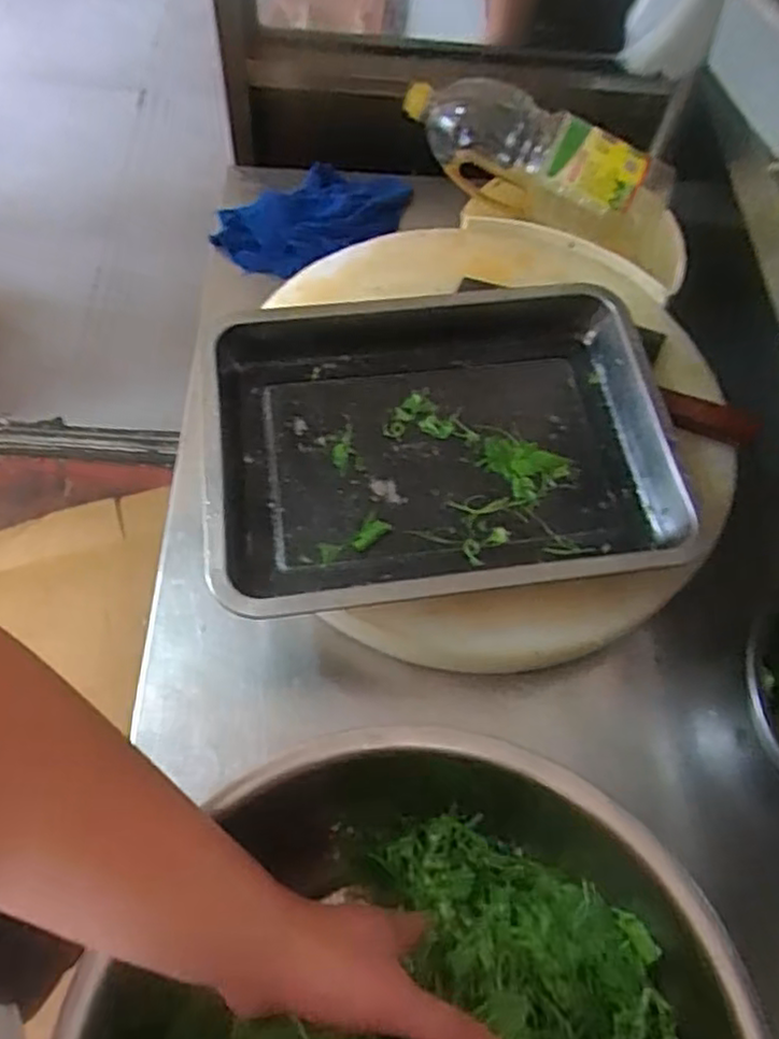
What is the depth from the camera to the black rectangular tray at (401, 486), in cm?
63.3
